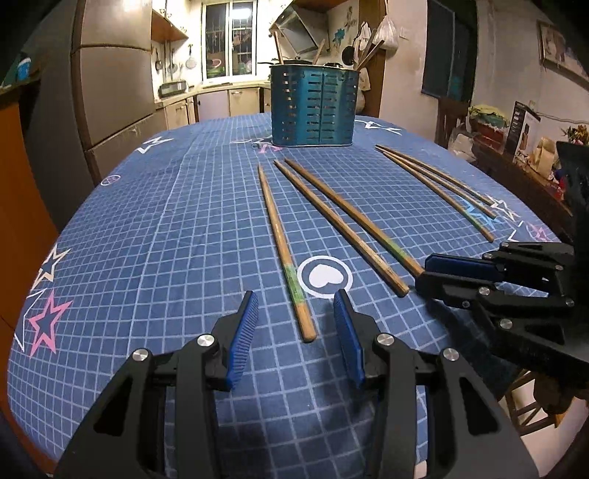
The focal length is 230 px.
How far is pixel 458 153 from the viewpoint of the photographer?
1.329 meters

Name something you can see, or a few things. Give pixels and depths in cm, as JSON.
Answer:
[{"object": "blue checked tablecloth", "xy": [147, 240], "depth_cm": 17.1}, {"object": "blue perforated utensil holder", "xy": [313, 107], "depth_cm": 30.9}]

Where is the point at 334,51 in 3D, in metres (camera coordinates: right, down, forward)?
(0.341, -1.725, 1.450)

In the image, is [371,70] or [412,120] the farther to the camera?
[412,120]

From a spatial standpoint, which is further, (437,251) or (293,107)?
(293,107)

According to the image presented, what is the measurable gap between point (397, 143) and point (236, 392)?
19.46 inches

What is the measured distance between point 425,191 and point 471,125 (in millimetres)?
2045

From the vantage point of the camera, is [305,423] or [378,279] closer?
[305,423]

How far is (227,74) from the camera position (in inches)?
99.38

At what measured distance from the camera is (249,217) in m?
0.196

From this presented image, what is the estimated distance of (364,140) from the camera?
404mm

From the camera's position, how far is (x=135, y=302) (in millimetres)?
123

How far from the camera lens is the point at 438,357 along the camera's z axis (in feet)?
0.210

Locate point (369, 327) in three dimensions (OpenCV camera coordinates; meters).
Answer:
(0.031, 0.035, 0.088)

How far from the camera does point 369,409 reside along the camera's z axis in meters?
0.083

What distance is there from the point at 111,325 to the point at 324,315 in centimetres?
14.3

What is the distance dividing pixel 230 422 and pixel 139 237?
0.576 ft

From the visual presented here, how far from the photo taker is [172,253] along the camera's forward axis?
0.160m
